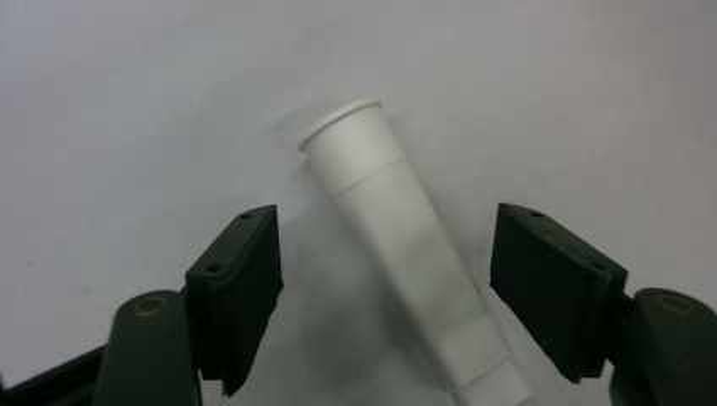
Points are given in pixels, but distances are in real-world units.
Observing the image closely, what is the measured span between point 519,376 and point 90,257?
13.2 centimetres

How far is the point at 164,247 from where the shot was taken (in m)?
0.116

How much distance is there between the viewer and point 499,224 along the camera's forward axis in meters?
0.092

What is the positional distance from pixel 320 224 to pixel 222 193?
3.3 cm

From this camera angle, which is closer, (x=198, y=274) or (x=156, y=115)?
(x=198, y=274)

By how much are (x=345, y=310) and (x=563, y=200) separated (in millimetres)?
81

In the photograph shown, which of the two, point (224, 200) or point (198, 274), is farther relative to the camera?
point (224, 200)

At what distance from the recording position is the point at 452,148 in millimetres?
122

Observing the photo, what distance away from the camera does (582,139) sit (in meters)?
0.123

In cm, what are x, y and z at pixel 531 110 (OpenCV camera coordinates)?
(5.9, -3.1, 12.4)

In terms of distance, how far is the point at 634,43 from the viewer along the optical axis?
12.6 centimetres

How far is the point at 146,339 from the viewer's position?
0.054 m

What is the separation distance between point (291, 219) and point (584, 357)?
0.084 m

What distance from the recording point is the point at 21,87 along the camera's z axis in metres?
0.119

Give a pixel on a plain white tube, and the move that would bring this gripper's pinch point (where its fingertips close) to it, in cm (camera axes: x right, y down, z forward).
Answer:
(406, 246), offset (0.3, 0.5, -1.5)

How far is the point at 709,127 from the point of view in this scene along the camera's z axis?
0.125 metres

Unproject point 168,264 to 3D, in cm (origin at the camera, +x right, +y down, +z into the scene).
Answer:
(-6.0, 2.0, 11.6)
